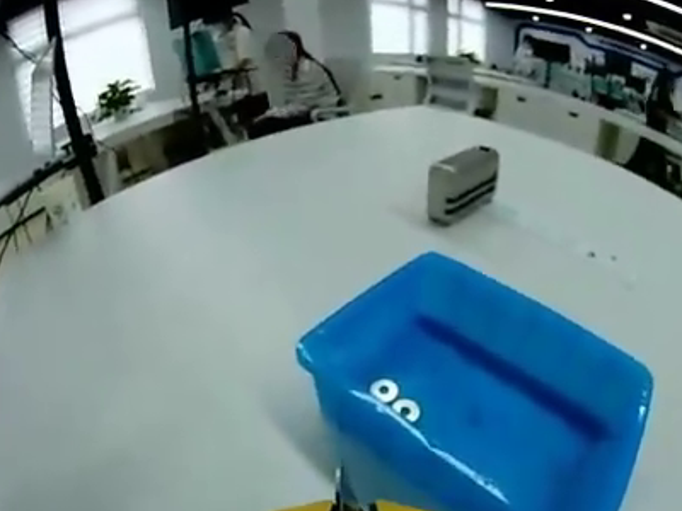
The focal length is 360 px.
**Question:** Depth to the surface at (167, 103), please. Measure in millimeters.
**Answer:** Roughly 2371 mm from the viewpoint.

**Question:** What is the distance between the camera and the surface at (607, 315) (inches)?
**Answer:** Maybe 9.8 in.

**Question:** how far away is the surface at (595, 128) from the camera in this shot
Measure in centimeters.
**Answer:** Approximately 182.6 cm.

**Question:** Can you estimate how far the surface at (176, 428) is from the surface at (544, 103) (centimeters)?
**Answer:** 264.6 cm

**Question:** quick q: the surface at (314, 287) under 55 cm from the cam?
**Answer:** yes

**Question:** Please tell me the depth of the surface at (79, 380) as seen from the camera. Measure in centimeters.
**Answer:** The depth is 21.9 cm.

